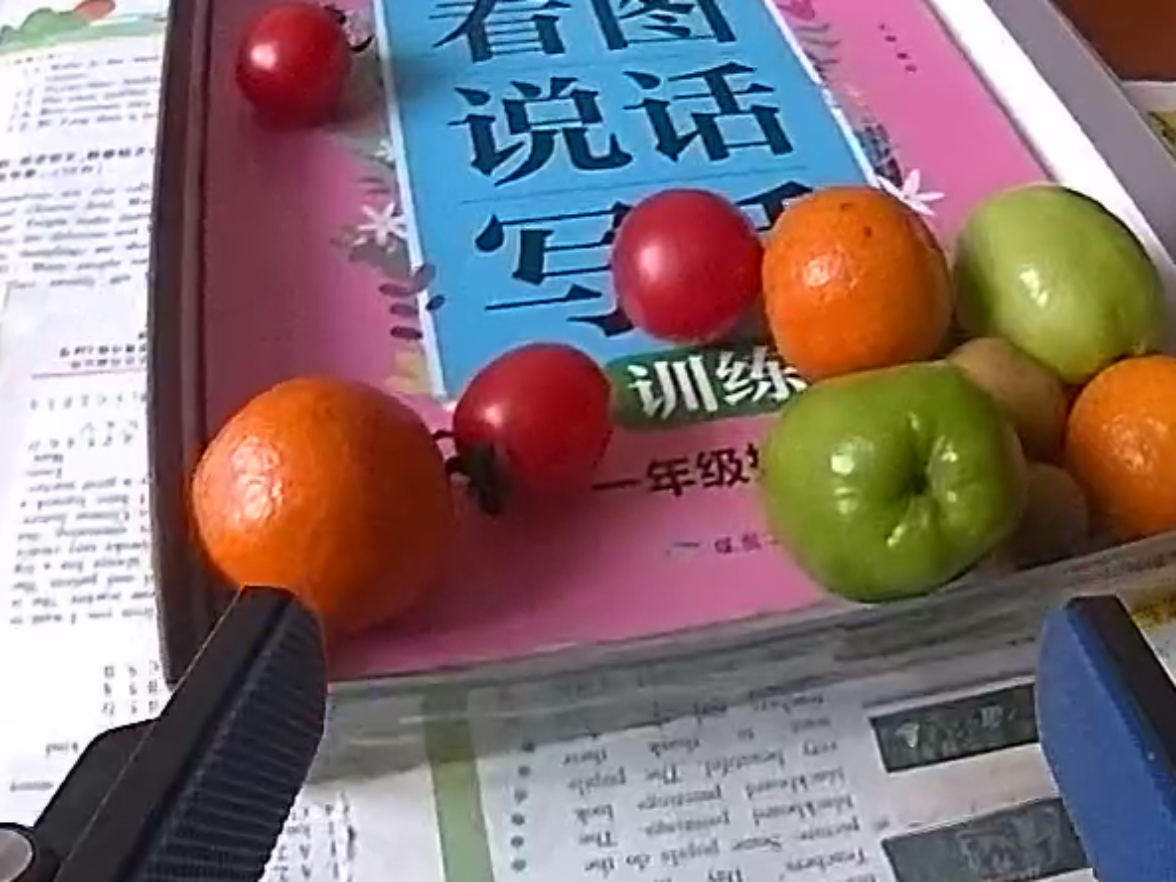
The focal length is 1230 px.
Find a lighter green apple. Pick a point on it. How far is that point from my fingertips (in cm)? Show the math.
Where the fingertips would meet: pixel (690, 608), depth ≈ 13.1 cm
Lighter green apple: pixel (1057, 279), depth ≈ 23.9 cm
Ahead = object depth - fingertip depth = 23.9 - 13.1 = 10.8 cm
Right of the fingertips ≈ 7.4 cm
Down from the fingertips ≈ -3.7 cm
Total distance = √(ahead² + right² + down²) = √(10.8² + 7.4² + (-3.7)²) = 13.6 cm
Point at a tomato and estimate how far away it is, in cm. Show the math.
Location: (531, 422)
Opposite edges: (518, 349), (551, 500)
Span in the image = √((551 - 518)² + (500 - 349)²) = 155 px
Actual span ≈ 2.8 cm
Depth = focal length × actual span / span in the image = 1230 × 2.8 / 155 = 22.2 cm
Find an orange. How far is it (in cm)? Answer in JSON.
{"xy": [322, 501], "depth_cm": 17.8}
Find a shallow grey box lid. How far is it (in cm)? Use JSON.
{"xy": [1117, 100], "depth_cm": 29.5}
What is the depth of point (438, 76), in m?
0.313
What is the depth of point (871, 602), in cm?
19.1
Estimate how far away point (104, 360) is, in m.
0.249
